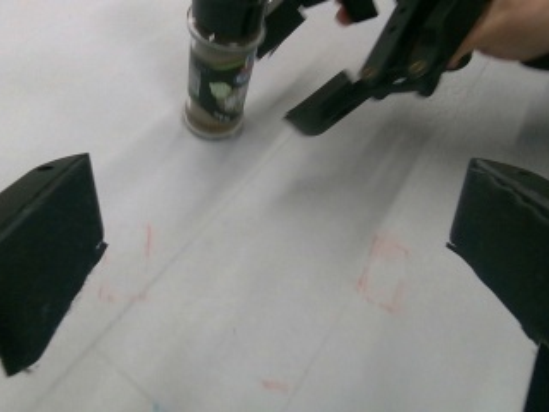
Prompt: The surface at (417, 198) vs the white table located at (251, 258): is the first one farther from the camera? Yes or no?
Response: Yes.

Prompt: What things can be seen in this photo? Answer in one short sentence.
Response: There is a small jar with a dark lid, black gripper parts, part of a hand, and a white surface with faint red marks.

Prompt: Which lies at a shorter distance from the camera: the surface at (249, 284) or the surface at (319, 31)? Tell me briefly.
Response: The nearer one is the surface at (249, 284).

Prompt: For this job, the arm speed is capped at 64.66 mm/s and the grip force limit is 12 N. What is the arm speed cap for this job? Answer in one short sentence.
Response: The arm speed is capped at 64.66 mm/s.

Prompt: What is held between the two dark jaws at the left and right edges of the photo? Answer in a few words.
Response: Nothing, they are empty.

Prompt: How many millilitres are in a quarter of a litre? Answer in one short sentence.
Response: A quarter of a litre is 250 millilitres.

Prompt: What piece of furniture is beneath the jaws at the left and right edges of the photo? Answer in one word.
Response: Table

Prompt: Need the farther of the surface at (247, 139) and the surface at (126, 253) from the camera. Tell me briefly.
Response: Probably the surface at (247, 139).

